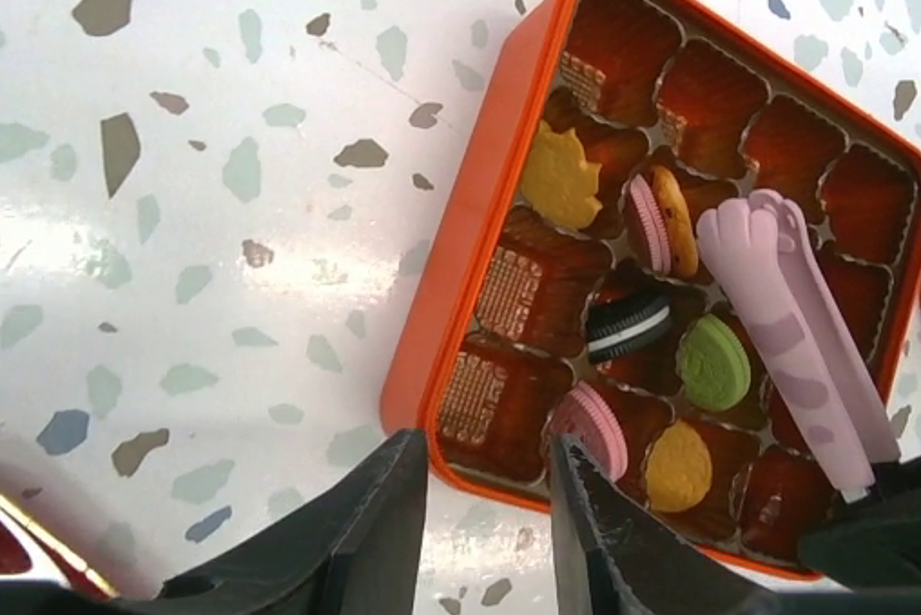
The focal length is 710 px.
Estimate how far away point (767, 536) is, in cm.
28.3
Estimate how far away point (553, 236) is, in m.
0.250
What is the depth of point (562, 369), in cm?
23.9
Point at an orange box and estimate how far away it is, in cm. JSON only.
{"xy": [620, 62], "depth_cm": 25.6}
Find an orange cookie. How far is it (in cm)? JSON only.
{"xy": [666, 189], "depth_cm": 25.0}
